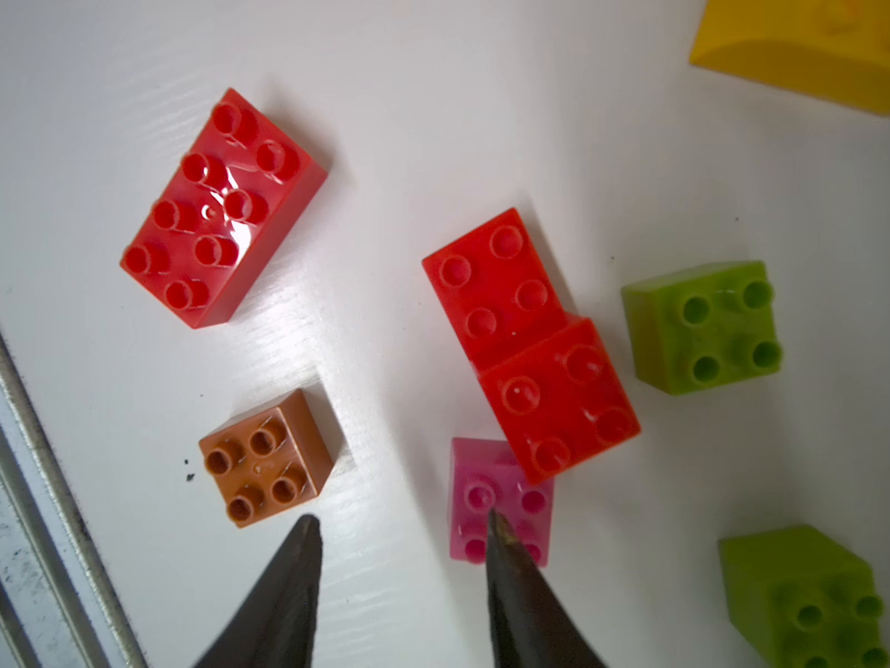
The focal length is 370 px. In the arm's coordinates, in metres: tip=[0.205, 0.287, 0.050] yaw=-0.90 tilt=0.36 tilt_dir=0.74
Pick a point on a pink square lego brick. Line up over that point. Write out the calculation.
Pink square lego brick: at (489, 483)
Going straight down, the gripper lands at: (405, 461)
Offset right in the picture ≈ 0.027 m
Offset up in the picture ≈ 0.003 m
Picture right, in the arm's axes = (cos(yaw), sin(yaw)) = (cos(-0.90), sin(-0.90)) = (0.622, -0.783)
Picture up, in the arm's axes = (-sin(yaw), cos(yaw)) = (0.783, 0.622)
Move = offset right · picture right + offset up · picture up = 0.027 · (0.622, -0.783) + 0.003 · (0.783, 0.622) = (0.019, -0.019) m
New position = tip + move = (0.205, 0.287) + (0.019, -0.019) = (0.224, 0.268) m
Length of the move = √(0.019² + (-0.019)²) = 0.027 m
Lined up to begin with (within 0.02 m)? 0.027 ≥ 0.02, so no
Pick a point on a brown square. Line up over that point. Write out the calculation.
Brown square: at (266, 457)
Going straight down, the gripper lands at: (405, 461)
Offset right in the picture ≈ -0.045 m
Offset up in the picture ≈ 0.008 m
Picture right, in the arm's axes = (cos(yaw), sin(yaw)) = (cos(-0.90), sin(-0.90)) = (0.622, -0.783)
Picture up, in the arm's axes = (-sin(yaw), cos(yaw)) = (0.783, 0.622)
Move = offset right · picture right + offset up · picture up = -0.045 · (0.622, -0.783) + 0.008 · (0.783, 0.622) = (-0.022, 0.040) m
New position = tip + move = (0.205, 0.287) + (-0.022, 0.040) = (0.183, 0.327) m
Length of the move = √((-0.022)² + 0.040²) = 0.046 m
Lined up to begin with (within 0.02 m)? 0.046 ≥ 0.02, so no
